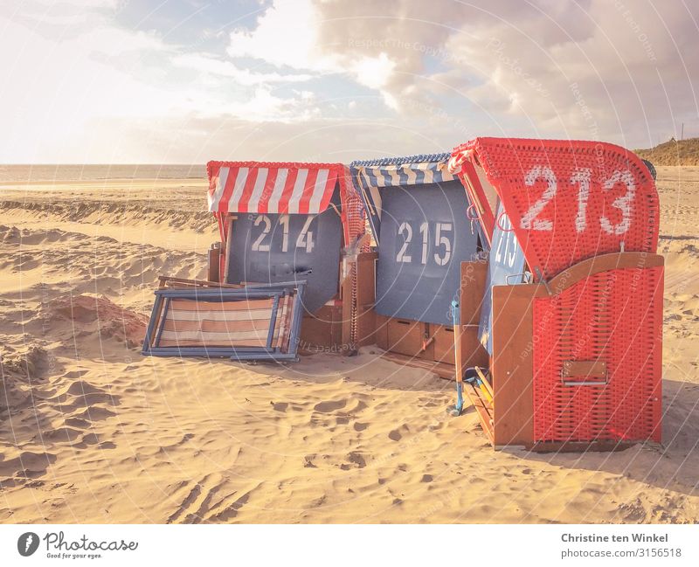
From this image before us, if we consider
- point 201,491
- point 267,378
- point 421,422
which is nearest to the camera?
point 201,491

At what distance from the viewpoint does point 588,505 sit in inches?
145

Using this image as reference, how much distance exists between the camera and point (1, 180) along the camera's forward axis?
69750mm

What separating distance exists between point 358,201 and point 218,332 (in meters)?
2.60

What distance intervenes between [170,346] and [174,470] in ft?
11.0

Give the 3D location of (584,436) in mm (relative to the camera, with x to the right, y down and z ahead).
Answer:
(1902, 1240, 4574)

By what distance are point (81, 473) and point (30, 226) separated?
19.3 m

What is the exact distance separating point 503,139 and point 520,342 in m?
1.63

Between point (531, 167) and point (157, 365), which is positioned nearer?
point (531, 167)

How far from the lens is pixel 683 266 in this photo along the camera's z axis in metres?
10.3

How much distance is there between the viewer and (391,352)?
7.55 m

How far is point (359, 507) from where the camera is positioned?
3729 millimetres

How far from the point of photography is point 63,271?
39.8 ft

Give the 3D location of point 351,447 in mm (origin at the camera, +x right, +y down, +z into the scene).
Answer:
(18, 1390, 4773)

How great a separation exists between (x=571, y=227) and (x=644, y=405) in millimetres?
1585

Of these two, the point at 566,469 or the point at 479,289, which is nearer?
the point at 566,469

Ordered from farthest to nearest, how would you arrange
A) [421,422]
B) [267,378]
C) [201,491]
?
[267,378] → [421,422] → [201,491]

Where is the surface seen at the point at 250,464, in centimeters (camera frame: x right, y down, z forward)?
(-78, 142, 444)

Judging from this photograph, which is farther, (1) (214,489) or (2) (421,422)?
(2) (421,422)

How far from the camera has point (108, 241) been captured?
50.8ft

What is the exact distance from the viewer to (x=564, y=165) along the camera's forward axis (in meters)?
4.51

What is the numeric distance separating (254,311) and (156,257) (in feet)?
22.9

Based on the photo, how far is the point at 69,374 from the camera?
623 centimetres
